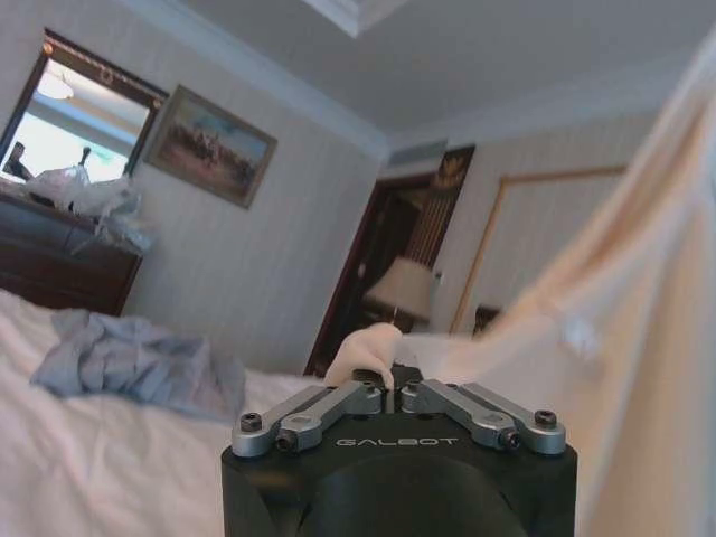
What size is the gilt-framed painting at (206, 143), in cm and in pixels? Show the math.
Physical span: about 79.9 cm
Endpoints: (161, 123), (265, 170)
Span in pixels = sqrt((265 - 161)^2 + (170 - 123)^2) = 114 px
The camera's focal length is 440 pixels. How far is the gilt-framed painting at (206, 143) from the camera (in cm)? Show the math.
Depth = focal length * physical span / span in pixels = 440 * 79.9 / 114 = 308.4 cm
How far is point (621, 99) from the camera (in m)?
2.178
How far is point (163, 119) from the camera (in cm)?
309.0
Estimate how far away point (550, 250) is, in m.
2.203
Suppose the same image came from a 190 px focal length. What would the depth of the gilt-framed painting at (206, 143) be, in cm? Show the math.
Depth = focal length * physical span / span in pixels = 190 * 79.9 / 114 = 133.2 cm
